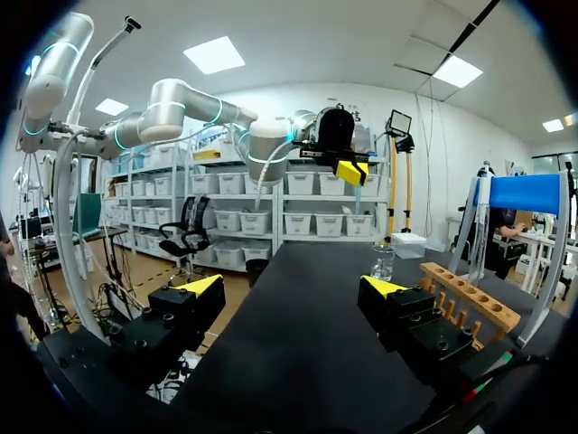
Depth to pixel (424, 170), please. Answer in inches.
86.0in
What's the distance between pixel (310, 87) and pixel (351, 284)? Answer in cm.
272.9cm
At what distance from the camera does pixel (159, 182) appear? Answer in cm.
215.9cm
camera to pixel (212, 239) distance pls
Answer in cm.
241.4cm
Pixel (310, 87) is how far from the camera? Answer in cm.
231.9cm
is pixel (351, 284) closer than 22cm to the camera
no
